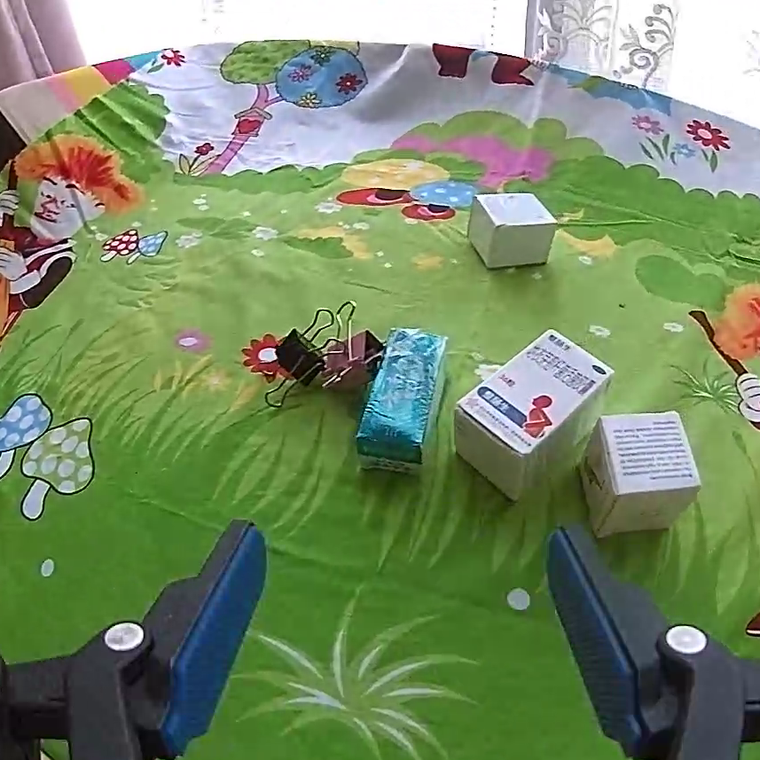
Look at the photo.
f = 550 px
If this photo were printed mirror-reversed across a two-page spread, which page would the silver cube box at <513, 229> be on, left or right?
Left
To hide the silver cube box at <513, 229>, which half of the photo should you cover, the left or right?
Right
